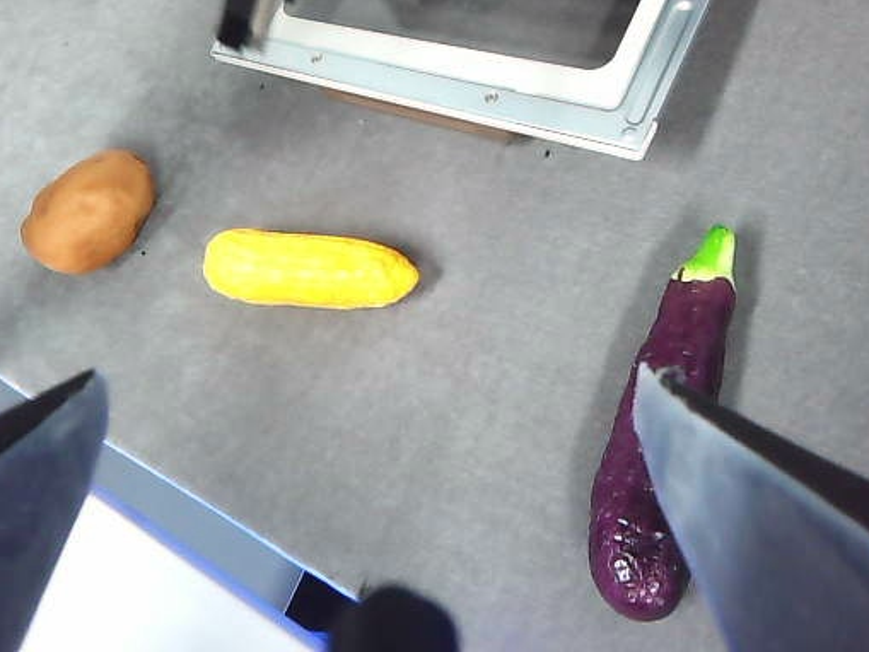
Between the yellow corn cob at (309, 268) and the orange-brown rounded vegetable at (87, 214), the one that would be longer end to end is the yellow corn cob.
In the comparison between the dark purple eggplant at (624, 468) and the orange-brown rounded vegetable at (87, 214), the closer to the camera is the dark purple eggplant.
